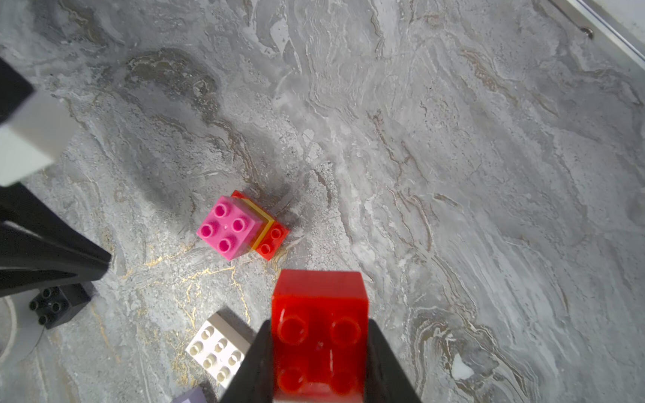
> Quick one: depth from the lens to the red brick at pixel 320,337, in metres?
around 0.083 metres
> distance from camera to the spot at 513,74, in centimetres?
around 25.4 centimetres
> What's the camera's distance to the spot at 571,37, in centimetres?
around 25.5 centimetres
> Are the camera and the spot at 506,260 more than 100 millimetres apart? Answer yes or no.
yes
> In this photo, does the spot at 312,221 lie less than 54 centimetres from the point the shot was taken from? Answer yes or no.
yes
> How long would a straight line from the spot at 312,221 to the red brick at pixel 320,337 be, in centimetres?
around 17.0 centimetres
